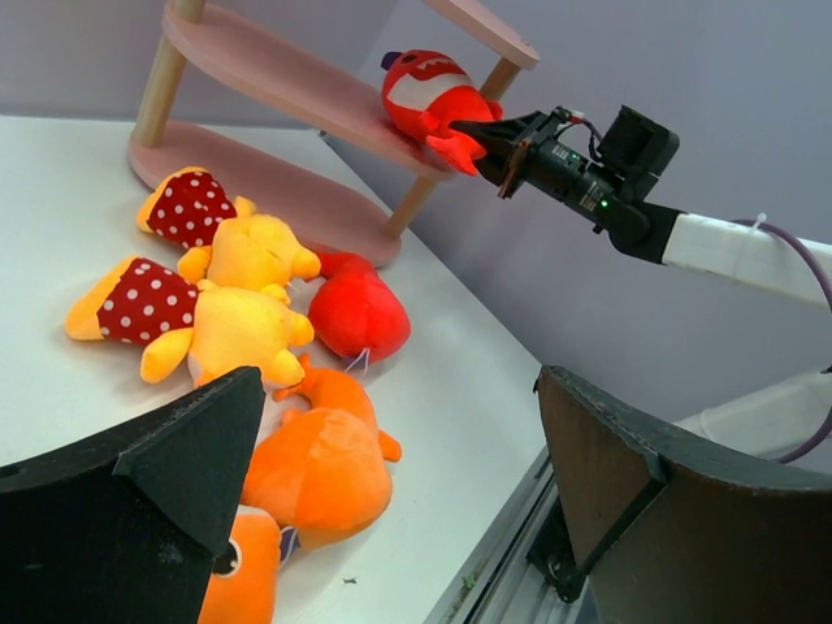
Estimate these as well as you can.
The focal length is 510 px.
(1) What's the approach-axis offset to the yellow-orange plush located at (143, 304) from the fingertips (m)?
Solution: approx. 0.200 m
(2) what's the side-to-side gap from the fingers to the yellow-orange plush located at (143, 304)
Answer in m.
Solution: 0.228 m left
